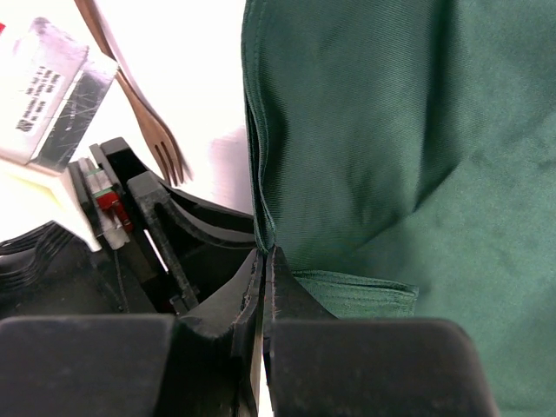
Q: What's the distance between the point at column 279, row 169 and the white labelled block seen at column 48, row 87?
A: 11.5 cm
Q: Of the white labelled block seen at column 48, row 87 and the brown fork seen at column 143, row 112, which has the smaller depth?
A: The white labelled block
Q: How far does the camera sit from the napkin seen at column 391, row 130?
A: 18.5 cm
Q: The point at column 486, row 309 is it farther from camera than the point at column 298, row 63? Answer yes or no.
A: Yes
Q: Could you estimate how far the point at column 279, row 169 is from the camera?
A: 19.4 cm
